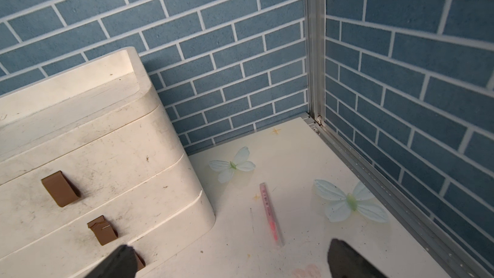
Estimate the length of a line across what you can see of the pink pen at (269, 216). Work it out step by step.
Physical span ≈ 11.1 cm
Edges: (261, 183), (278, 246)
Span in the image = √((278 − 261)² + (246 − 183)²) = 65 px
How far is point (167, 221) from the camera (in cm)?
30.9
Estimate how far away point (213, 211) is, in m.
0.373
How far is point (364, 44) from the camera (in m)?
0.364
